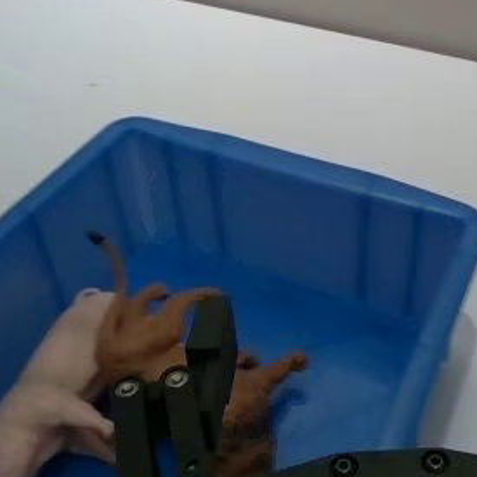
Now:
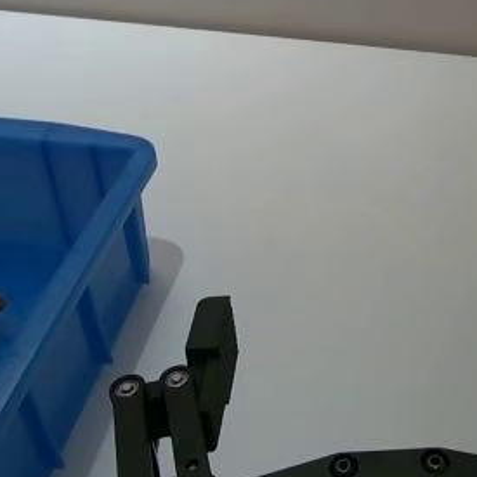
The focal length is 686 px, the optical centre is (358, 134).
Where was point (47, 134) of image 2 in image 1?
[372, 188]
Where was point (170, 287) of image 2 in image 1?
[467, 367]
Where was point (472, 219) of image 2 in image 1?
out of view
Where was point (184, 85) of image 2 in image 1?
[460, 124]
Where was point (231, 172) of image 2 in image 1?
out of view
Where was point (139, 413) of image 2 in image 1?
on the gripper
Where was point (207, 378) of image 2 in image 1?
on the gripper
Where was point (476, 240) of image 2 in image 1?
out of view
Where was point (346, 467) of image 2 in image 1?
on the gripper
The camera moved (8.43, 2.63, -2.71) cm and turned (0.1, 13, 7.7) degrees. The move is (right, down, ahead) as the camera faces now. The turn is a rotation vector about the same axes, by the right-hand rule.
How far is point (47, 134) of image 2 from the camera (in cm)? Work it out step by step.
Match in image 1: (372, 188)
Lens distortion: small
Without the rotation = (372, 188) rotated by (-0.1, -13, -7.7) degrees = (222, 199)
Shift in x = 222 - 47 = 175 px
Pixels from centre = 222 - 358 = -136 px
Depth = (focal length * move right - pixels from centre * move ahead) / shift = (686 * 8.43 - (-136) * (-2.71)) / 175 = (5782.98 - 368.56) / 175 = 5414.42 / 175 = 30.9 cm
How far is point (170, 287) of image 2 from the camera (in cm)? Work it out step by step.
Match in image 1: (467, 367)
Lens distortion: small
Without the rotation = (467, 367) rotated by (-0.1, -13, -7.7) degrees = (341, 359)
Shift in x = 341 - 170 = 171 px
Pixels from centre = 341 - 358 = -17 px
Depth = (focal length * move right - pixels from centre * move ahead) / shift = (686 * 8.43 - (-17) * (-2.71)) / 171 = (5782.98 - 46.07) / 171 = 5736.91 / 171 = 33.5 cm
